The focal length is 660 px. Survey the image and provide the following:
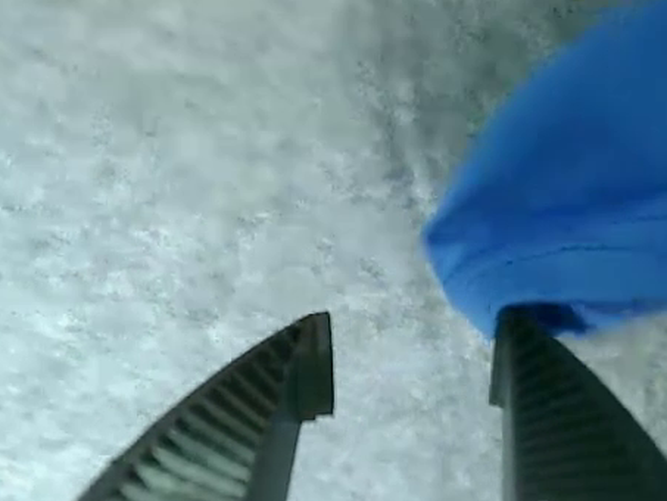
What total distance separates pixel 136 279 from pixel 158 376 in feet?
0.097

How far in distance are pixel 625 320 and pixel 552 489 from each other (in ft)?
0.274

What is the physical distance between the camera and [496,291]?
0.148m

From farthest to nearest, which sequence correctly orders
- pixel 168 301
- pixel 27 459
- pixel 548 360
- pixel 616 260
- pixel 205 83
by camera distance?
pixel 27 459 > pixel 168 301 > pixel 205 83 > pixel 616 260 > pixel 548 360

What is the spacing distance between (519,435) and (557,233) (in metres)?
0.065

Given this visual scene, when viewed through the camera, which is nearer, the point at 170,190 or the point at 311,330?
the point at 311,330

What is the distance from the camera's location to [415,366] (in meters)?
0.178

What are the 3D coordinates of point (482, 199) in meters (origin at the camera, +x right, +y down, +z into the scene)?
(0.033, -0.011, 0.148)

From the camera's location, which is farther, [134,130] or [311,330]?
[134,130]

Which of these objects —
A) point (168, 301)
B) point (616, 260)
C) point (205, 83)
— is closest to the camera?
point (616, 260)

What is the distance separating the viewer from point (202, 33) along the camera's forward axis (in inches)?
6.43

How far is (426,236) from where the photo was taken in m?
0.164

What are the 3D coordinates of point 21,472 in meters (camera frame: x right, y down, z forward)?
(-0.096, 0.068, 0.215)

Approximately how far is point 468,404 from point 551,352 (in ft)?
0.222

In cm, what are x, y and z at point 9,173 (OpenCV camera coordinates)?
(-8.8, -2.1, 18.6)

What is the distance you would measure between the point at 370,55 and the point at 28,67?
89mm

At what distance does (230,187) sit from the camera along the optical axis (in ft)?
0.571

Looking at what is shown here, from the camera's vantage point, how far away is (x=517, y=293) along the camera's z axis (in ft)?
0.477

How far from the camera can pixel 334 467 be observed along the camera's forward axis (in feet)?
0.633

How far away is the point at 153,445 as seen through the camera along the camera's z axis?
9.6 cm

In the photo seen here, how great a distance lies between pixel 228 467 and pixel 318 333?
3.8 cm

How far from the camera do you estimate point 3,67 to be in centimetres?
17.7
